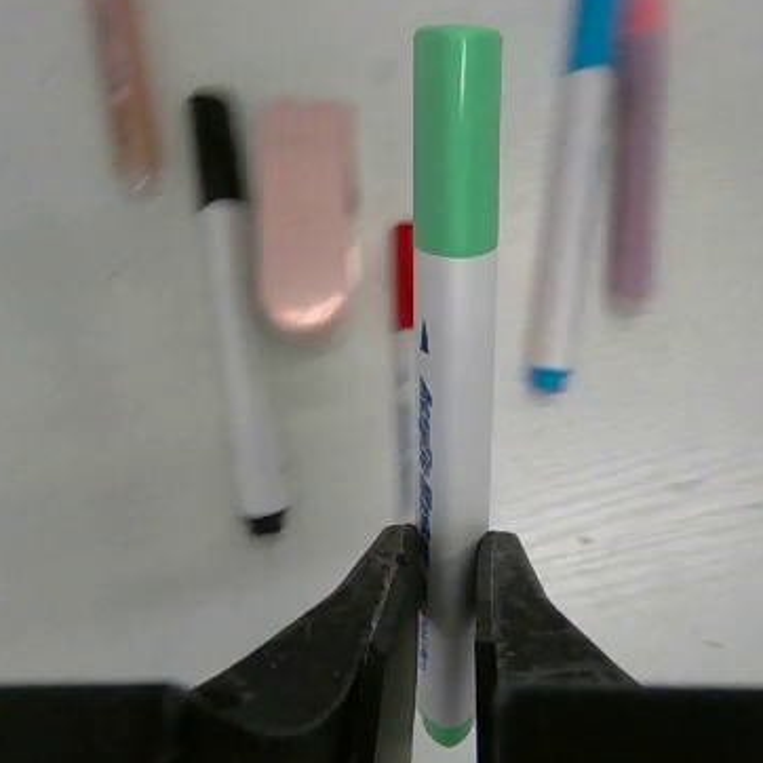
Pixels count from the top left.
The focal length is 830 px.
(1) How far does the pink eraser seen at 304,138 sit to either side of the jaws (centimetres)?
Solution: left: 4.0
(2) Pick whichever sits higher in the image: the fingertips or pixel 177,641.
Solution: the fingertips
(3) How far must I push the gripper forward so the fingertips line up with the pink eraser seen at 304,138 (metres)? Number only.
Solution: 0.109
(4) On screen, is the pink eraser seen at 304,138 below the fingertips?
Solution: no
